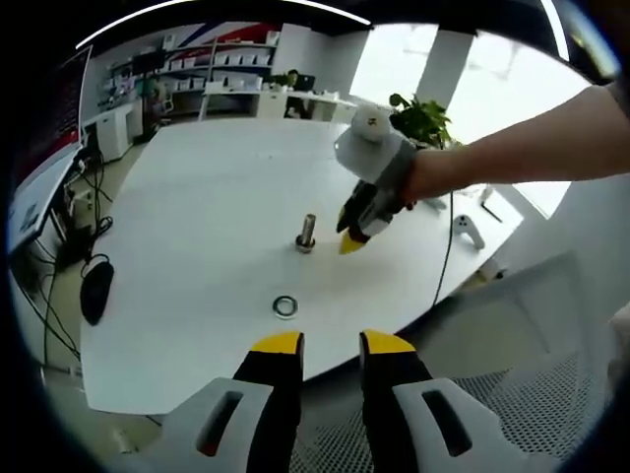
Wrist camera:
Of the two, the large round white table located at <197, 217> and point <469, 95>, the one nearest the camera is the large round white table located at <197, 217>.
Of the two, the white handheld controller located at <469, 230> and the short silver threaded metal stud located at <306, 233>, the one nearest the camera is the short silver threaded metal stud.
Of the two, the green potted plant located at <417, 118> and point <225, 189>, the one nearest the camera is point <225, 189>.
Of the two, point <344, 358> and point <327, 397>, the one nearest the camera is point <327, 397>.
The depth at point <339, 118> is 3.017 m.
